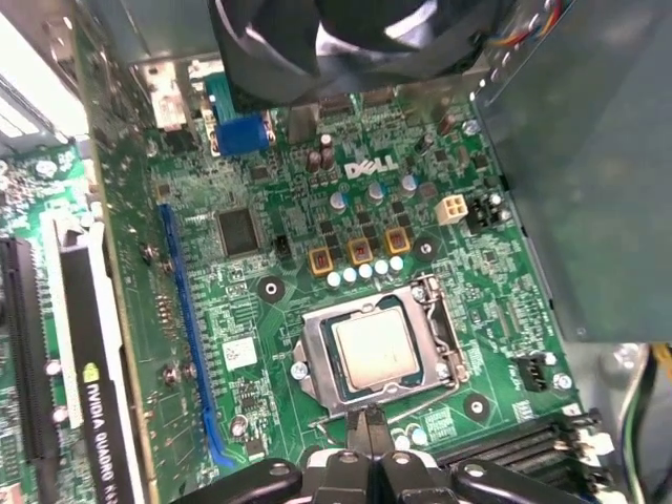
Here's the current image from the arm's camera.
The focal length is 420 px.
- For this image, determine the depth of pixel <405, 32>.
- 14.9 centimetres
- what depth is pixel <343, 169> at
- 20.4 centimetres
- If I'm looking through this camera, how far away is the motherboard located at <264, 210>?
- 19.5 centimetres
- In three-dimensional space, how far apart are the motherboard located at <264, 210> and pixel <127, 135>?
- 6.5 centimetres
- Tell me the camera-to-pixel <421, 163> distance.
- 21.0 centimetres
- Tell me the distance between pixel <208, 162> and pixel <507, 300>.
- 15.8 centimetres
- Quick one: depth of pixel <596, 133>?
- 15.9 centimetres
